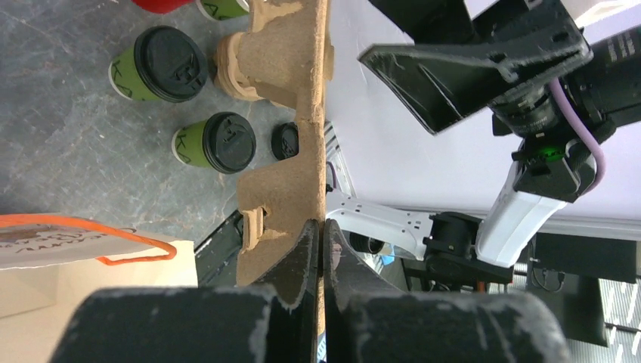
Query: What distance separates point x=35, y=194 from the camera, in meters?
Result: 0.378 metres.
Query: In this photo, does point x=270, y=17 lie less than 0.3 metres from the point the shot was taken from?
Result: Yes.
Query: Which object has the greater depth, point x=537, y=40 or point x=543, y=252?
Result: Point x=543, y=252.
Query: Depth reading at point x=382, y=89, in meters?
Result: 0.764 metres.
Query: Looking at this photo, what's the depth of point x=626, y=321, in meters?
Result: 3.196 metres.
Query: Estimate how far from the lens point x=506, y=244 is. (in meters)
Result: 0.453 metres.
